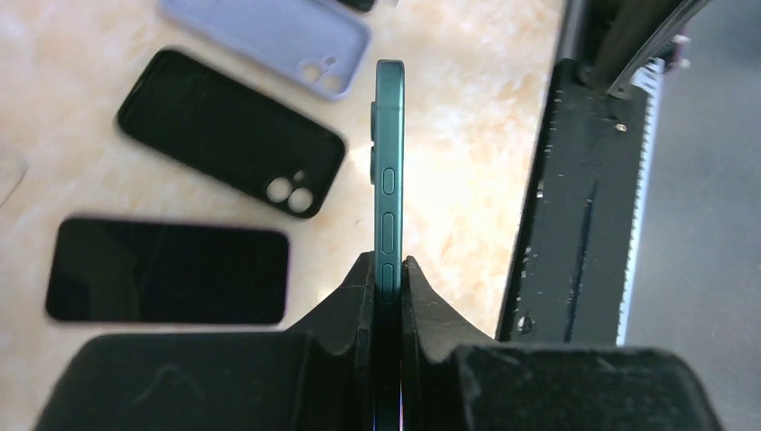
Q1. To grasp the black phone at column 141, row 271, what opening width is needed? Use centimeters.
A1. 6.7 cm

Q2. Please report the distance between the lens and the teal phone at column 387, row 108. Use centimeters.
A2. 10.2 cm

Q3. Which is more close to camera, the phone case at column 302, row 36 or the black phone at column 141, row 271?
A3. the black phone

